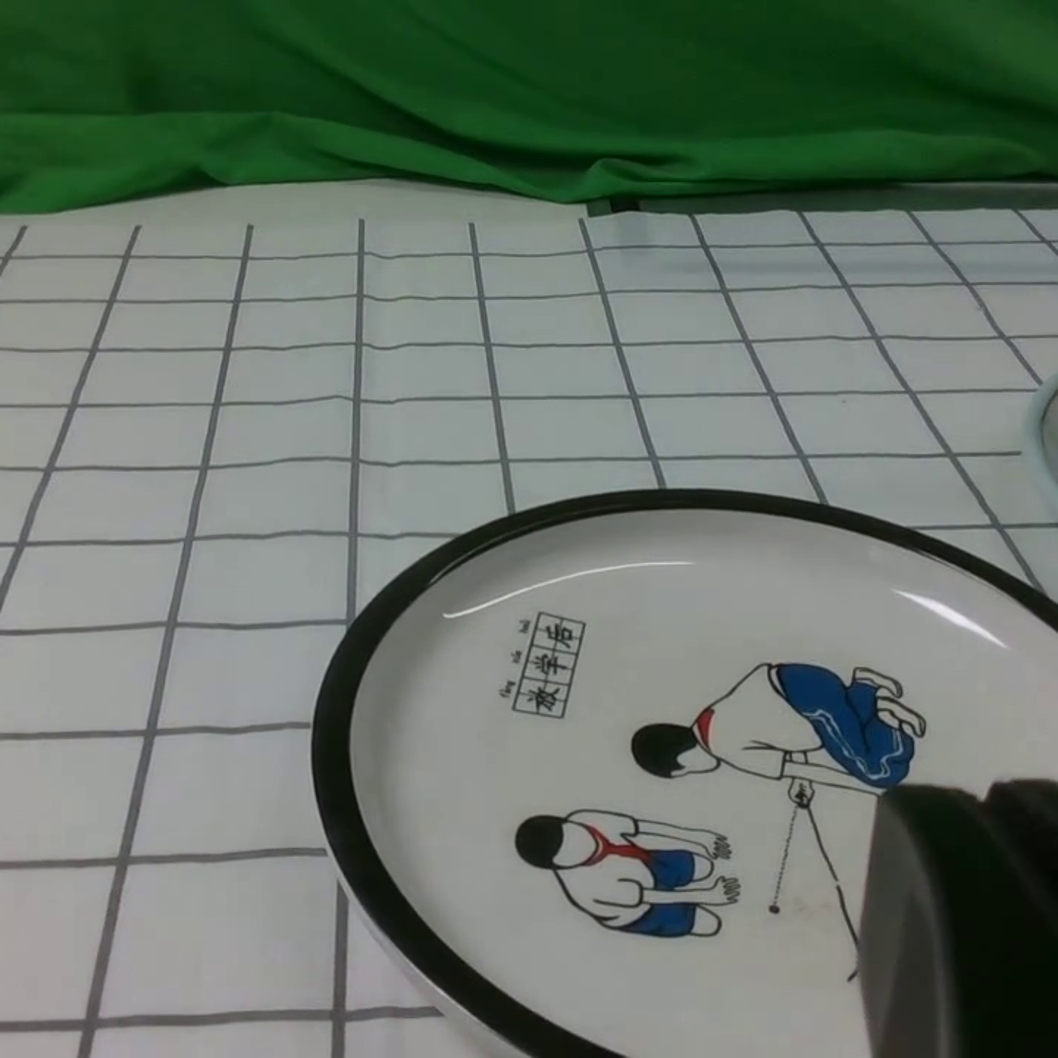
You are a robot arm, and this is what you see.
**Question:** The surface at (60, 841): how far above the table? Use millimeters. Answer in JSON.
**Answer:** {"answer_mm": 0}

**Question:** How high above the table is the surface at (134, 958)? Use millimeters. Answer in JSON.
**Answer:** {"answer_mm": 0}

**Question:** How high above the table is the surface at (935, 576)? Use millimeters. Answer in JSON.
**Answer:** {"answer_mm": 19}

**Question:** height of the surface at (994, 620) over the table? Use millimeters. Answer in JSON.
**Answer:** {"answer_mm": 17}

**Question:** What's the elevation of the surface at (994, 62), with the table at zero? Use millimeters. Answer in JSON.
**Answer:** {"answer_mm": 52}

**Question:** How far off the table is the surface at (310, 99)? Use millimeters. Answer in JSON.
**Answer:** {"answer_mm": 31}

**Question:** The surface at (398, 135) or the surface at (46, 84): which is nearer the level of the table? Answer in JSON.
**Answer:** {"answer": "surface at (398, 135)"}

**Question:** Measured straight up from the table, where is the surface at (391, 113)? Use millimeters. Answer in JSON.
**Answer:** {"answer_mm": 26}

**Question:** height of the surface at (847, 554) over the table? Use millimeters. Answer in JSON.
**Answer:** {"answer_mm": 17}

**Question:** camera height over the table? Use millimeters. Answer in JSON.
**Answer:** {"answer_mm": 225}

